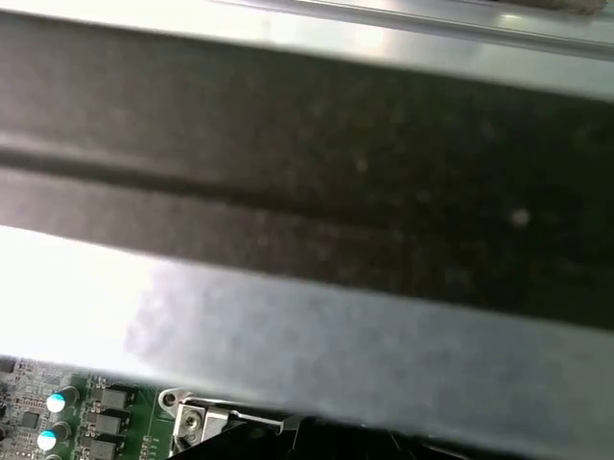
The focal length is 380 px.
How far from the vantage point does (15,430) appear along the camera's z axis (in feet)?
0.535

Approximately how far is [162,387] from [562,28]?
0.878 ft

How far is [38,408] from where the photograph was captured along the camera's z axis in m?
0.164

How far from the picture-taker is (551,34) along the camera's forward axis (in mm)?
200

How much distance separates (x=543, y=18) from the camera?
0.200 metres

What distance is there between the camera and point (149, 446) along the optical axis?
161mm

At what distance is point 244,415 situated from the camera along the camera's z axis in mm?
158

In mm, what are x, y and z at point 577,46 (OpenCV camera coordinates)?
(142, -100, 198)

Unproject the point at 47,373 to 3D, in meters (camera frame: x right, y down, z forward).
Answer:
(-0.115, 0.061, 0.166)

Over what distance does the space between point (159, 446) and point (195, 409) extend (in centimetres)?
2.3

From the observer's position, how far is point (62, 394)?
0.517 feet

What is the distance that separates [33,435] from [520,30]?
0.308m

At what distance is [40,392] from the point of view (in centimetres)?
16.5

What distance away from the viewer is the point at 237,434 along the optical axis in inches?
5.00

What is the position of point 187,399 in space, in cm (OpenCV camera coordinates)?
(-5.1, 7.0, 16.1)
